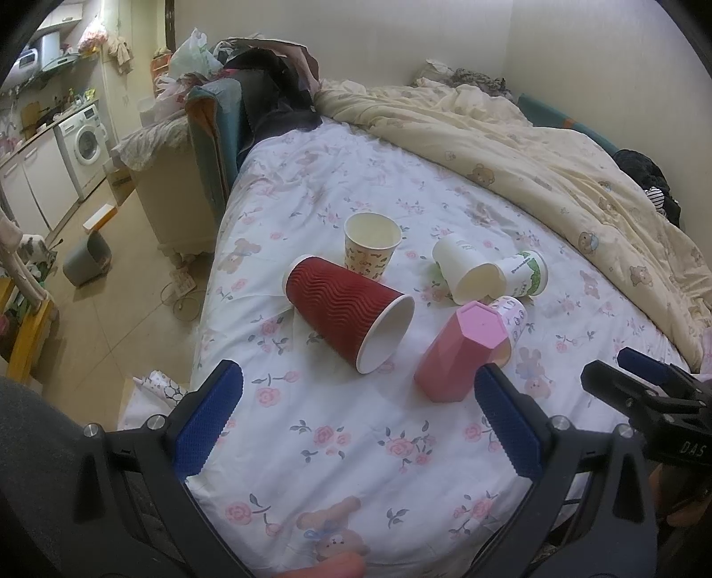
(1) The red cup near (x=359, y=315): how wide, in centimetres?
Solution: 7.2 cm
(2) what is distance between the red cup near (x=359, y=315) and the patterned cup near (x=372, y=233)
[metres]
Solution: 0.125 m
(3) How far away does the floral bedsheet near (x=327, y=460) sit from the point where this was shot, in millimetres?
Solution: 197 mm
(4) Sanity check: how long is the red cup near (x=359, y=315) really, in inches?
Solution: 5.3 in
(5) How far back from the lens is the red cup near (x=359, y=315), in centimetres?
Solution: 23.1 cm
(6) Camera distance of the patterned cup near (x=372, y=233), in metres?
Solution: 0.320 m
